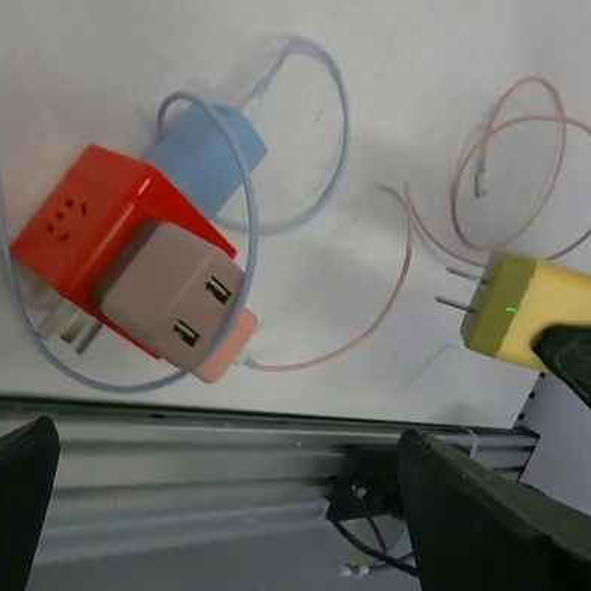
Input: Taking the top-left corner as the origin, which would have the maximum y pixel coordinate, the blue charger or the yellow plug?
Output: the yellow plug
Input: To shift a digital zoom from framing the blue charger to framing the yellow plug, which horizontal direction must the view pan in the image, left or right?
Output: right
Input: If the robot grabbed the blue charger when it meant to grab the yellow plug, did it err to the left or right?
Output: left
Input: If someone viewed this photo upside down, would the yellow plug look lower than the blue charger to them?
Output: no
